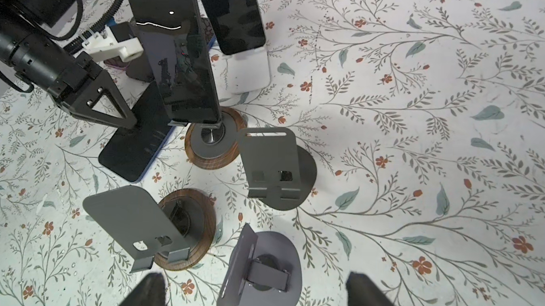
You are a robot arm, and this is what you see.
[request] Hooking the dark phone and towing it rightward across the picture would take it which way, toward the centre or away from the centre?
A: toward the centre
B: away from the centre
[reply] A
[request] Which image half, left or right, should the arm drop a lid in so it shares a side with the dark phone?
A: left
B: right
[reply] A
